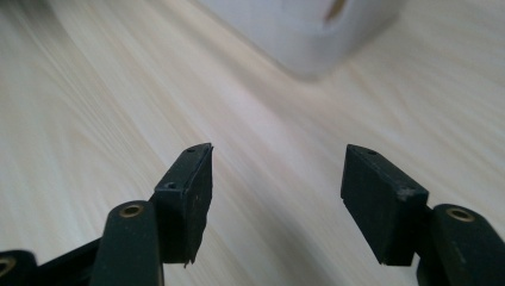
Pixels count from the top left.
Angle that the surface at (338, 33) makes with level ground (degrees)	86°
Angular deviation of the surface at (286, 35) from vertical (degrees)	10°
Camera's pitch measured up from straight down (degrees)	27°
